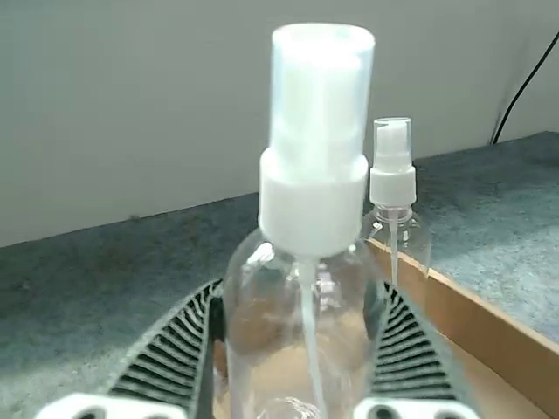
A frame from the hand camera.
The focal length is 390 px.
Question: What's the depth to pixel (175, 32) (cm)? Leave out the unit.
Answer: 33.9

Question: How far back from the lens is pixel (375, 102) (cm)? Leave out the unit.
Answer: 41.7

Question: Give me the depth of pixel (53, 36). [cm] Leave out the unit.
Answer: 31.9

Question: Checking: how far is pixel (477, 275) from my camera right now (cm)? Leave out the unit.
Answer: 30.5

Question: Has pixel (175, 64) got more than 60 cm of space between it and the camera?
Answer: no

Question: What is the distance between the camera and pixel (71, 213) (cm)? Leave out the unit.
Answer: 39.7

